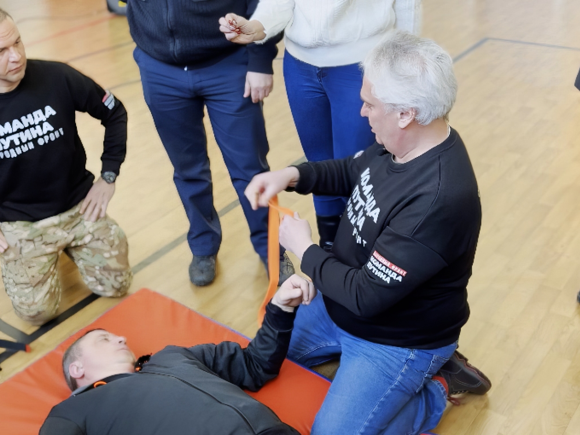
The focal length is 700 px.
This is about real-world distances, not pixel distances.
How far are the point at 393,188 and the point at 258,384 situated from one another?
819 mm

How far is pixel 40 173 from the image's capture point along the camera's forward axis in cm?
265

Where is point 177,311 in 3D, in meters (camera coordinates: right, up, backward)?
(-0.44, -0.37, -2.69)

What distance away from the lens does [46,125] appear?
2.60m

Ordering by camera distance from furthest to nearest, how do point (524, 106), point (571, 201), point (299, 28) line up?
point (524, 106), point (571, 201), point (299, 28)

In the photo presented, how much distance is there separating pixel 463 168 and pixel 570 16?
5519 mm

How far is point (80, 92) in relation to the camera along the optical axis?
2.71 meters

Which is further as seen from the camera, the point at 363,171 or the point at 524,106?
the point at 524,106

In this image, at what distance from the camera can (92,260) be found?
9.47 feet

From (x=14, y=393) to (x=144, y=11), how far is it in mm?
1464

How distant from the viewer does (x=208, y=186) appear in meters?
2.97

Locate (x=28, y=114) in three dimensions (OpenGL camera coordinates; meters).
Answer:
(-0.98, 0.38, -2.55)

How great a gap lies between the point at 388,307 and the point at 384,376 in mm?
270

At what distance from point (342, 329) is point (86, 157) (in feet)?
4.66

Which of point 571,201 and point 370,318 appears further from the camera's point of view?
point 571,201

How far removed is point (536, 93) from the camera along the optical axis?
16.1ft

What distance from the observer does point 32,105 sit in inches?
101

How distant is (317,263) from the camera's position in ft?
6.38

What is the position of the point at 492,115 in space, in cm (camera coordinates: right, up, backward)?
(131, 66, -459)

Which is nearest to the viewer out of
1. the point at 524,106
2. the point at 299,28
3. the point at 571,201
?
the point at 299,28

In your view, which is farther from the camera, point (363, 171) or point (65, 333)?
point (65, 333)

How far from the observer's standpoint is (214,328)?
2.57 m

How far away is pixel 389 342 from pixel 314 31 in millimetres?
1099
